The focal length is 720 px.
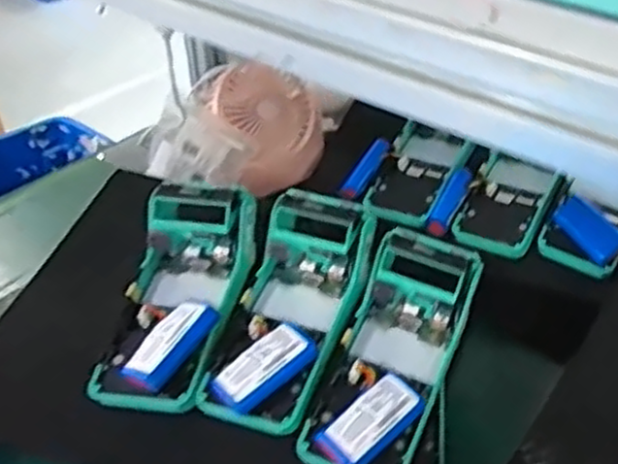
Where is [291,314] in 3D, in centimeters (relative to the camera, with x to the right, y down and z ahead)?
(-1.0, 6.2, 57.7)

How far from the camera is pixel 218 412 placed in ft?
1.73

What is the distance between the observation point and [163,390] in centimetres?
52.8

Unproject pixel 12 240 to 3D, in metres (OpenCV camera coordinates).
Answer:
(-0.287, 0.005, 0.796)

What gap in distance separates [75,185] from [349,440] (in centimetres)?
52.6

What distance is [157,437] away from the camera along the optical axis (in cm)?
71.4

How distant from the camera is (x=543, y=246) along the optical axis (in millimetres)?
641

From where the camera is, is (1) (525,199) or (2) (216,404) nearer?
(2) (216,404)

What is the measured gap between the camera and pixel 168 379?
528 mm

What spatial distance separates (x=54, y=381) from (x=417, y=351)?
316mm

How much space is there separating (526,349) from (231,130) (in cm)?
38.7

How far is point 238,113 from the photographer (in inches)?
32.18

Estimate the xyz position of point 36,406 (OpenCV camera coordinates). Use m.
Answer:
(-0.217, 0.141, 0.667)

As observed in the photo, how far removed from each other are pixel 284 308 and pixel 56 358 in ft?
0.69

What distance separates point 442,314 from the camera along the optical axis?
531mm

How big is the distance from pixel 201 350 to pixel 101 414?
0.670ft

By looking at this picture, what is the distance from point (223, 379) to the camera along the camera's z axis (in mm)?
518

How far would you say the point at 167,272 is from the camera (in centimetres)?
61.4

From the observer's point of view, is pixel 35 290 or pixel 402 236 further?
pixel 35 290

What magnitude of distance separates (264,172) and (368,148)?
149mm
